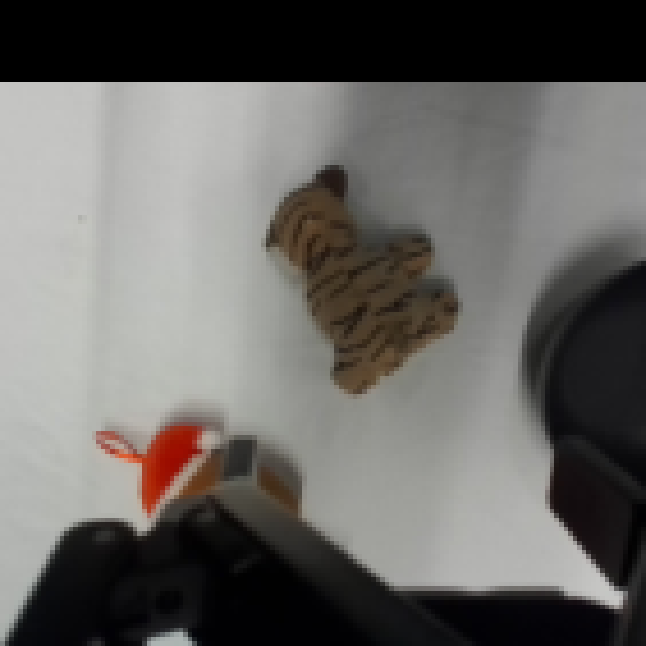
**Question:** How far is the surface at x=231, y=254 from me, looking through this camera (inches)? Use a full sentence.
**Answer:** The surface at x=231, y=254 is at a depth of 15.7 inches.

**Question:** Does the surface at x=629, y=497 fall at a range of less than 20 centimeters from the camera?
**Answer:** yep

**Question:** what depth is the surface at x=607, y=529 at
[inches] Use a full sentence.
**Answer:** The z-distance from the camera to the surface at x=607, y=529 is 4.8 inches.

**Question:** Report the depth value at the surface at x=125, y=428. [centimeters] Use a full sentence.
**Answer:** From where the picture was taken, the surface at x=125, y=428 is about 41.5 centimeters away.

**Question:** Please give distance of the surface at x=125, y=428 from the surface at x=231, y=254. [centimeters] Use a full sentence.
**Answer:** Between the surface at x=125, y=428 and the surface at x=231, y=254, the distance is 15.7 centimeters.

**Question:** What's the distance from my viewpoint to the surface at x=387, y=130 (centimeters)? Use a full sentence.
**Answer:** The estimated depth of the surface at x=387, y=130 from the camera is 38.9 centimeters.

